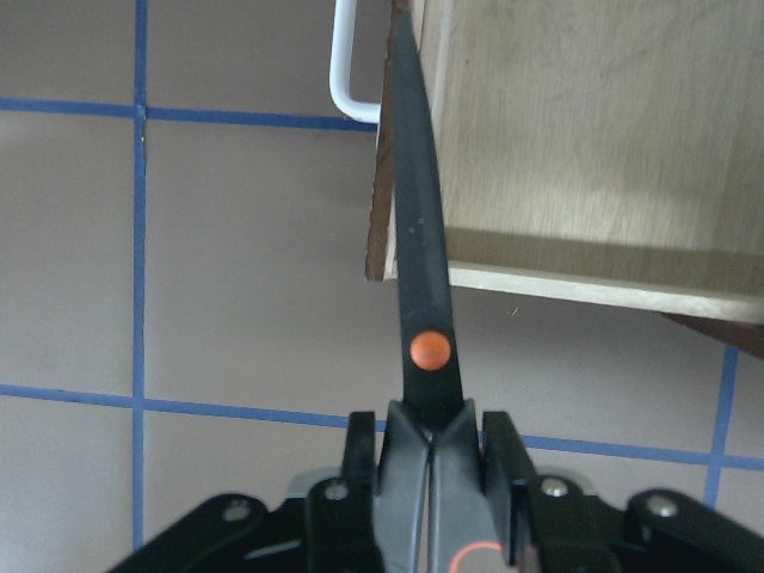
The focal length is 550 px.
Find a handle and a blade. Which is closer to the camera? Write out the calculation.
Handle: at (364, 112), depth ≈ 29.2 cm
Blade: at (431, 393), depth ≈ 14.1 cm
Comparison: 14.1 < 29.2
Closer to the camera: blade
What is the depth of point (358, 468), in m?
0.126
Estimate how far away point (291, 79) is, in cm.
43.5
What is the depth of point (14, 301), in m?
0.473
